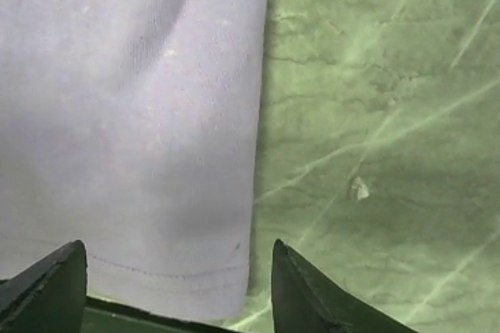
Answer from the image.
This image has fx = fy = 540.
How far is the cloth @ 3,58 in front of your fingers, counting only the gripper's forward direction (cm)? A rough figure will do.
8 centimetres.
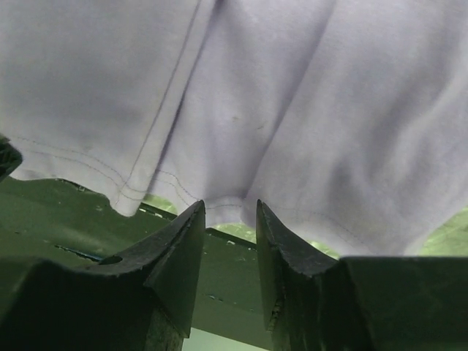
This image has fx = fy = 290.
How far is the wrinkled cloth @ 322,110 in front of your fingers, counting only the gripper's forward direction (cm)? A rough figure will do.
3 centimetres.
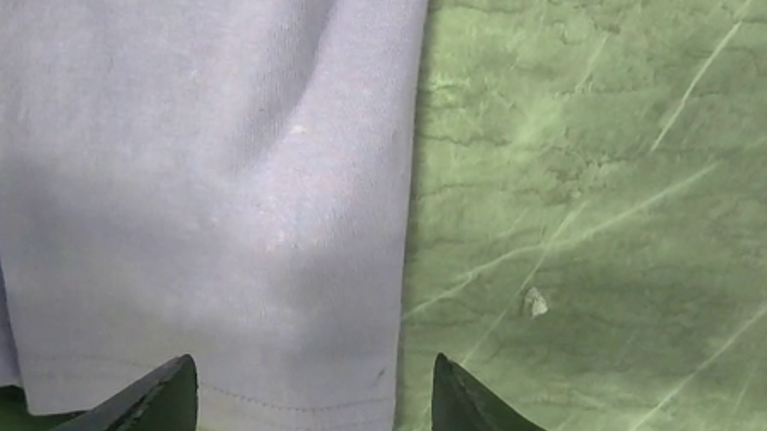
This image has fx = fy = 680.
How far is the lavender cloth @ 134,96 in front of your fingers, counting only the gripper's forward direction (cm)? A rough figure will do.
8 centimetres.
